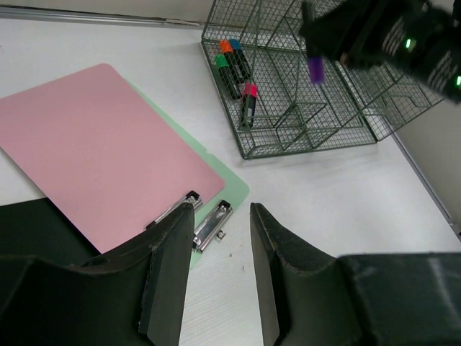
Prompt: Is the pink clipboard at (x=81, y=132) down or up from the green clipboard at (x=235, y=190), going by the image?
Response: up

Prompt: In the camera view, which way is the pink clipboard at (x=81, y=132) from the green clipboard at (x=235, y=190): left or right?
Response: left

